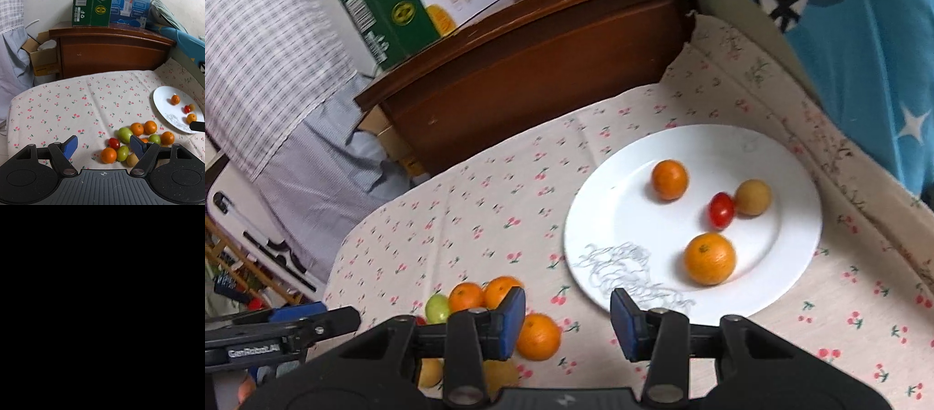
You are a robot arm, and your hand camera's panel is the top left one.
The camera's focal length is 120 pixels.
Along the camera's viewing axis, the spot at (28,25) is 20.4 inches out.
The camera sees the tan fruit at pixel (131,159) at a depth of 7.4 inches.
The green carton at pixel (91,12) appears at a camera distance of 10.6 inches.
The straight-line distance between the green carton at pixel (91,12) and the blue carton at pixel (129,12) is 12.7 inches.
As far as I can tell, the blue carton at pixel (129,12) is 18.2 inches from the camera.
